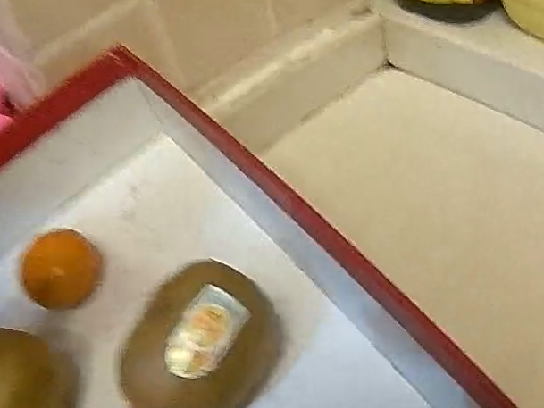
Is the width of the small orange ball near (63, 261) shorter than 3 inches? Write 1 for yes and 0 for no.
1
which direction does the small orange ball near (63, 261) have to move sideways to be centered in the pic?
right
